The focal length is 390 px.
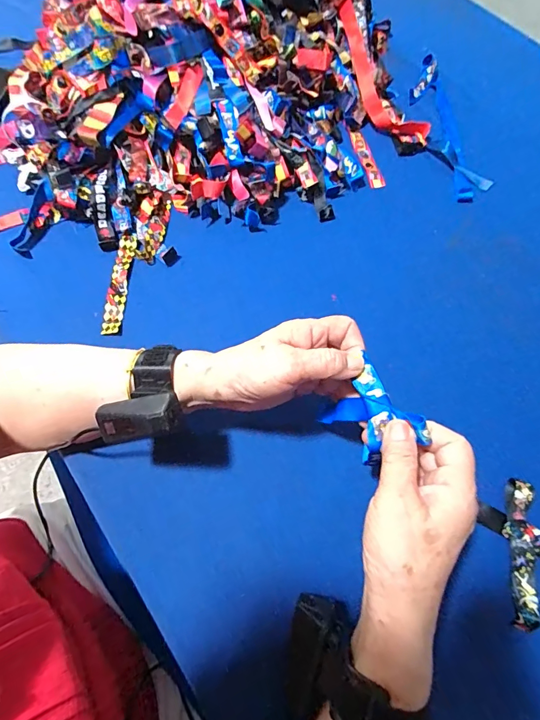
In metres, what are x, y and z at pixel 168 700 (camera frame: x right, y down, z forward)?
(-0.097, 0.325, 0.367)

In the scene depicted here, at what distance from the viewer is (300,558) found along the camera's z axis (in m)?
0.341

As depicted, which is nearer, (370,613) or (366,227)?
(370,613)

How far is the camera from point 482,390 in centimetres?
43.9

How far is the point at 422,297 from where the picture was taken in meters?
0.481

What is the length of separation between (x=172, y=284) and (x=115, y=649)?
0.382 m

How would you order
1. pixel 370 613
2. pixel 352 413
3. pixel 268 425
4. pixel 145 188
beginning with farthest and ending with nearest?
pixel 145 188
pixel 268 425
pixel 352 413
pixel 370 613

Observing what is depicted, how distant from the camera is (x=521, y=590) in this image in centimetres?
34.2

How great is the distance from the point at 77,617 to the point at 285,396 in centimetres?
28.3

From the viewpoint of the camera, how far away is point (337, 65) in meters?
0.577

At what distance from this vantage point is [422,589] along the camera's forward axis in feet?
0.776

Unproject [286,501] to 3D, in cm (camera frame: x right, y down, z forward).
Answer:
(1.5, 13.6, 36.9)

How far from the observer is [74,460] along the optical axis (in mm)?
372

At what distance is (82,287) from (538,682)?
28.56 inches

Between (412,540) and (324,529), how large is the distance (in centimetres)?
12.6

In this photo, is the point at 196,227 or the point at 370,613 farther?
the point at 196,227

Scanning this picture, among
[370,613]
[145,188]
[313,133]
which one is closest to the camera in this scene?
[370,613]

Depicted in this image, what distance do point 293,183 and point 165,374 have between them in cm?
33.7

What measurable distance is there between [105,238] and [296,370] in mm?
320

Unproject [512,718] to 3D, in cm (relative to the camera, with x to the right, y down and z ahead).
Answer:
(29.1, 43.2, 46.5)

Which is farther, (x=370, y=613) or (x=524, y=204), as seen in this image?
(x=524, y=204)

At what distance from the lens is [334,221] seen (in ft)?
1.663

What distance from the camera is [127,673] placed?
0.360m
